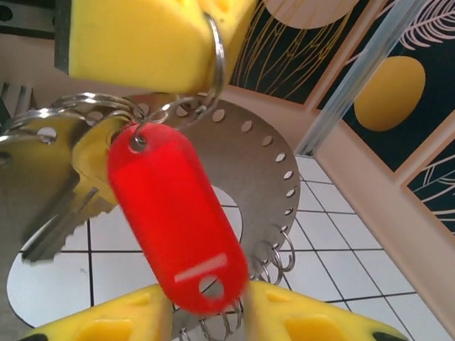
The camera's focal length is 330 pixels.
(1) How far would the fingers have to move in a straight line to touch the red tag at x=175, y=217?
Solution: 3.4 centimetres
